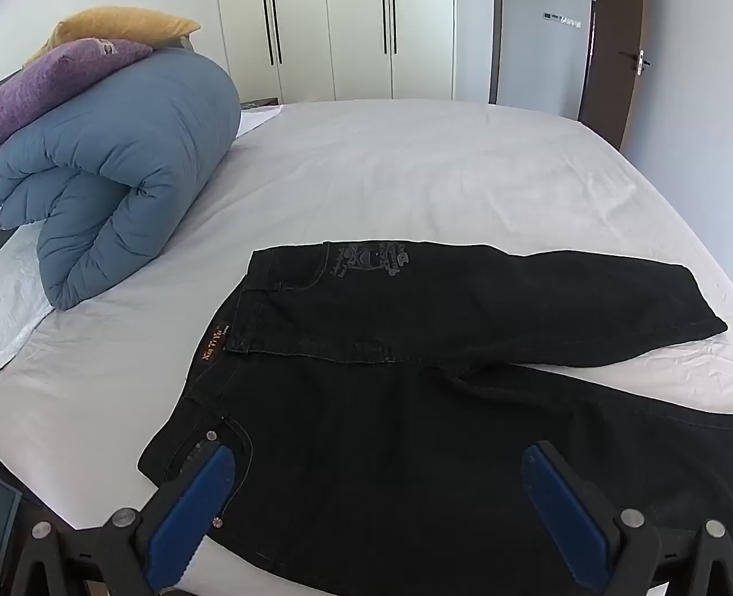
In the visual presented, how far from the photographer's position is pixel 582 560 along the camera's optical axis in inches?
2.25

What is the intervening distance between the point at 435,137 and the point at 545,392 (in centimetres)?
80.3

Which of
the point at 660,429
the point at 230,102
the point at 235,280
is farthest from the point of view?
the point at 230,102

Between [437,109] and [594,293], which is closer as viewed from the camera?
[594,293]

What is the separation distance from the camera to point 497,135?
3.018 ft

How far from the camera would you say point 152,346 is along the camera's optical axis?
1.406 ft

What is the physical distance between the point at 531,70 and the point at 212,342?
3524 millimetres

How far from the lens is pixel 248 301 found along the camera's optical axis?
43.2 cm

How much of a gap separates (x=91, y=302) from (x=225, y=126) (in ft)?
1.691

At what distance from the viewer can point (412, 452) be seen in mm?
274

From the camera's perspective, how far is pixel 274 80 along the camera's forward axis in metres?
1.999

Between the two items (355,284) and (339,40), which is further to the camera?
(339,40)

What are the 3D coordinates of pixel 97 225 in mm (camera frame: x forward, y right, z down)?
(522, -510, -156)

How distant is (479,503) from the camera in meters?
0.235

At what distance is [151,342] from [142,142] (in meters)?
0.334

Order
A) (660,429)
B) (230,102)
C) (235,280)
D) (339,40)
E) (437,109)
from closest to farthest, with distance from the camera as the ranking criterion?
1. (660,429)
2. (235,280)
3. (230,102)
4. (437,109)
5. (339,40)

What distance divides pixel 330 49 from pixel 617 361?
89.75 inches

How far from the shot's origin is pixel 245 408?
31.9cm

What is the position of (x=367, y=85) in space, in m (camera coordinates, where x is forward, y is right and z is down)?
(1.970, 0.001, -1.372)

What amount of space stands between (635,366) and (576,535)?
36.4 cm

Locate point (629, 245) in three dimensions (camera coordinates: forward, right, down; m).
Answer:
(0.517, 0.483, -0.113)

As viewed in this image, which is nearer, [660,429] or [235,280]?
[660,429]

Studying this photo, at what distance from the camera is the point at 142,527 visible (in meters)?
0.058
